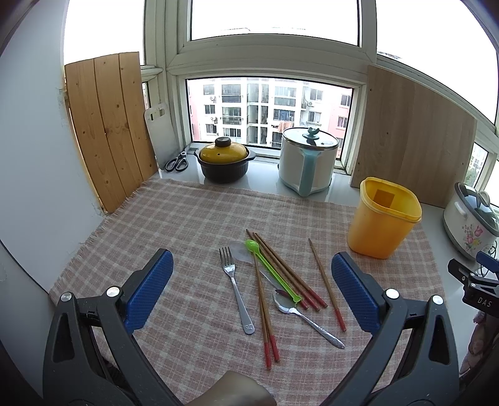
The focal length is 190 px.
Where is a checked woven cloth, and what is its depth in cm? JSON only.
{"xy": [193, 337], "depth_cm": 23.9}
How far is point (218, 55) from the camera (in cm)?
50.8
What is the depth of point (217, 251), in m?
0.39
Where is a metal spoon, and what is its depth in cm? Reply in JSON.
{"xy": [284, 305], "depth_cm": 28.3}
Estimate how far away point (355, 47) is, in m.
0.39
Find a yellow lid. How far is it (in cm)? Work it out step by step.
Position in the image: (222, 151)
Opposite edges: (201, 150), (246, 150)
Apparent size = 246 - 201 = 45 px
Actual size ~ 14.2 cm
Distance from the camera = focal length * actual size / apparent size = 190 * 14.2 / 45 = 60.0 cm
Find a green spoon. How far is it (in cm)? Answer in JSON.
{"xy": [252, 245], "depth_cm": 39.0}
